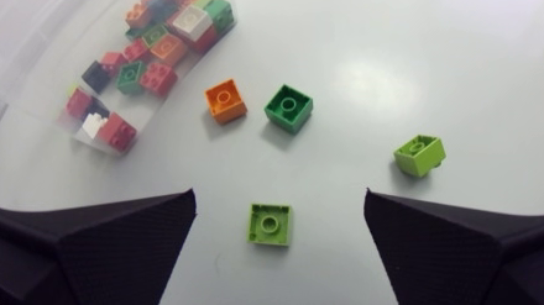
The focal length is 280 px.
the surface at <160, 26> distance from the surface at <289, 252> ... 0.232 m
the surface at <266, 100> distance from the surface at <425, 41> ... 0.197 m
the surface at <307, 198> distance from the surface at <390, 148> ... 0.086 m
